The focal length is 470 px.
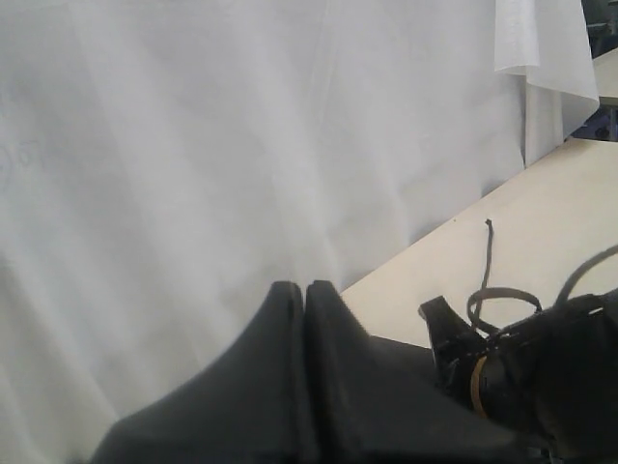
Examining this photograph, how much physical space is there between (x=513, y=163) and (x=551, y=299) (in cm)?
41.6

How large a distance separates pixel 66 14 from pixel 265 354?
21.96 inches

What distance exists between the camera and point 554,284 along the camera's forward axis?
706 millimetres

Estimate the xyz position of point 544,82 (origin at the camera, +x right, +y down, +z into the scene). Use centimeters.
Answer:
(43.4, -23.3, 88.0)

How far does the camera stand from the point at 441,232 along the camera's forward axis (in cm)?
91.2

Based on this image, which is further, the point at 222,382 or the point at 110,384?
the point at 110,384

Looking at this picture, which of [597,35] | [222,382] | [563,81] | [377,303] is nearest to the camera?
[222,382]

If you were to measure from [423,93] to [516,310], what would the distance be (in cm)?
38.8

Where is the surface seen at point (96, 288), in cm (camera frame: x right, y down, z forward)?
(-27.1, 10.0, 61.4)

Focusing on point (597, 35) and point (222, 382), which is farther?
point (597, 35)

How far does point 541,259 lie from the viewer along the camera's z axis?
765 millimetres

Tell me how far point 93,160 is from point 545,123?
899 millimetres

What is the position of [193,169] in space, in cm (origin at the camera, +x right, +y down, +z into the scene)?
(-15.4, -5.5, 64.5)

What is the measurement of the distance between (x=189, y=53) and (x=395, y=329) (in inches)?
18.97

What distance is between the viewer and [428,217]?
0.924 meters

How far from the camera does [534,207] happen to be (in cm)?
90.1

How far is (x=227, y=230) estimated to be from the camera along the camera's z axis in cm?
69.9

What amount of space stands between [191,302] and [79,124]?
0.950 ft

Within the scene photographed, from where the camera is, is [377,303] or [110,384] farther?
[377,303]

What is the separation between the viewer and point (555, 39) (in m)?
0.867

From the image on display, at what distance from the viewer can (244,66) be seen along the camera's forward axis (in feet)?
2.113

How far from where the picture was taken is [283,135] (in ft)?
2.319

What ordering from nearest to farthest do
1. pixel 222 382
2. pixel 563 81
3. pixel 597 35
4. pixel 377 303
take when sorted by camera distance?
pixel 222 382 → pixel 377 303 → pixel 563 81 → pixel 597 35
